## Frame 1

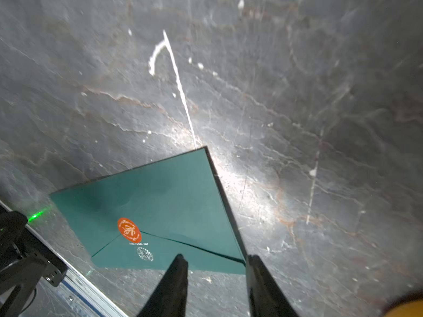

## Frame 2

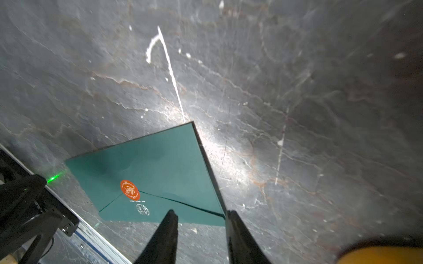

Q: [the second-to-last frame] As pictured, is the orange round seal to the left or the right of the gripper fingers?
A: left
